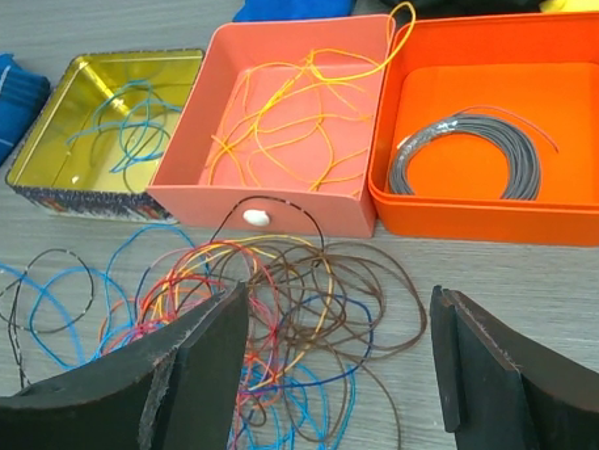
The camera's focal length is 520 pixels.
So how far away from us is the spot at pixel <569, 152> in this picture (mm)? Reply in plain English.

The camera sees the spot at pixel <569, 152> at a depth of 400 millimetres.

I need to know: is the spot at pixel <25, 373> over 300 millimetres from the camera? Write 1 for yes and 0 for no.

1

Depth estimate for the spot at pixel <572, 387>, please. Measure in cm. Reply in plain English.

Relative to the camera, the spot at pixel <572, 387> sits at a depth of 7 centimetres.

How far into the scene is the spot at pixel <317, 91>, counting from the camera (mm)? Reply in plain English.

The spot at pixel <317, 91> has a depth from the camera of 520 millimetres.

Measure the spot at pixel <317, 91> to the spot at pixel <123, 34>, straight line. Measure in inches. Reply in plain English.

A straight line from the spot at pixel <317, 91> to the spot at pixel <123, 34> would be 12 inches long.

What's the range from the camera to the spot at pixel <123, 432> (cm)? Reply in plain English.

The spot at pixel <123, 432> sits 7 centimetres from the camera.

